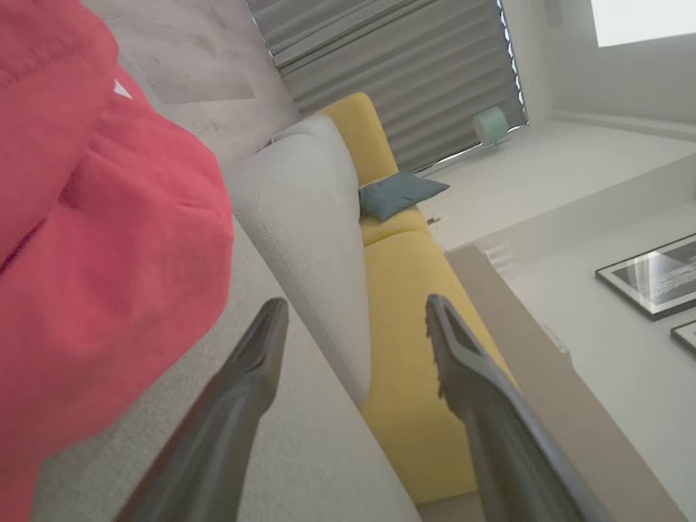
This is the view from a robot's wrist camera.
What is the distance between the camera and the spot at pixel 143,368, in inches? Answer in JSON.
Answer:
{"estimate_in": 5.8}
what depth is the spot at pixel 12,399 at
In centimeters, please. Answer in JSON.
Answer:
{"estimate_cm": 9.7}
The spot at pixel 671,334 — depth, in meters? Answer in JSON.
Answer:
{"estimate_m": 1.249}
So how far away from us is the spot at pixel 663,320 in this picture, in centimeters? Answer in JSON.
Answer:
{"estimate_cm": 133.1}
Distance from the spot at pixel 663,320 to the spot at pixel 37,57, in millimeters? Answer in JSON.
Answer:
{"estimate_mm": 1844}
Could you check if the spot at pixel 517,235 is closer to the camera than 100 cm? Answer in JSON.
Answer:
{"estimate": false}
